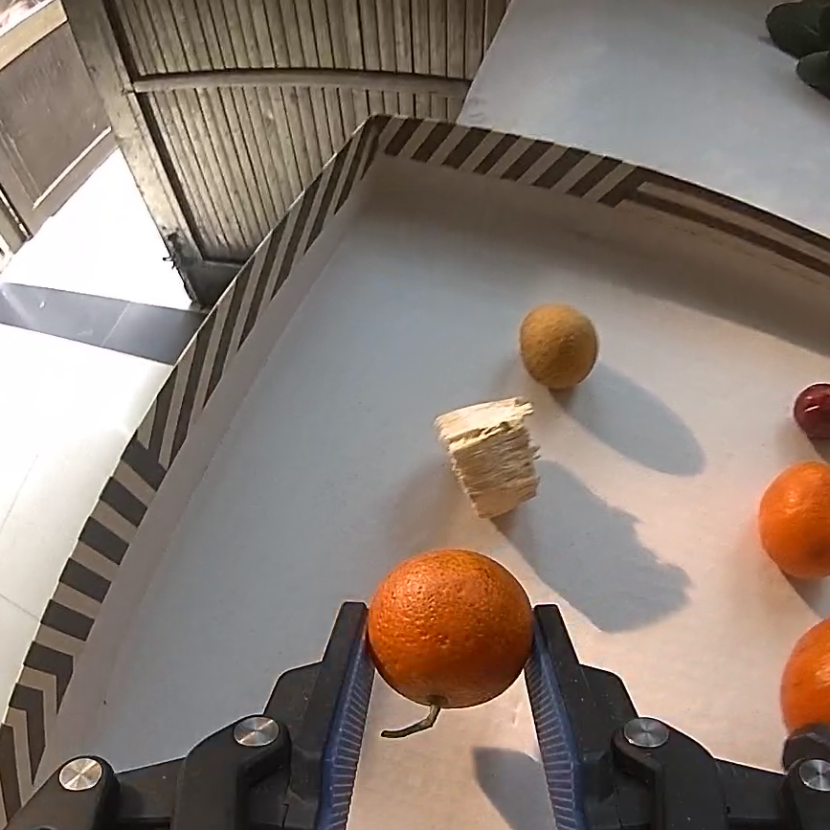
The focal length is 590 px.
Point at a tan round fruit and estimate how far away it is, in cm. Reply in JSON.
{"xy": [557, 344], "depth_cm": 15.6}
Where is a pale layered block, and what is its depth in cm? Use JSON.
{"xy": [489, 456], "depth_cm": 13.7}
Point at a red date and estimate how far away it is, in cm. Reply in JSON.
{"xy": [829, 412], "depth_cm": 15.4}
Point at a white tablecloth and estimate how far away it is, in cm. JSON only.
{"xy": [694, 79], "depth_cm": 26.7}
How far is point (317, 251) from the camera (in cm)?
18.3
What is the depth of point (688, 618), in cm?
14.5
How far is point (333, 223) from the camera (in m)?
0.186
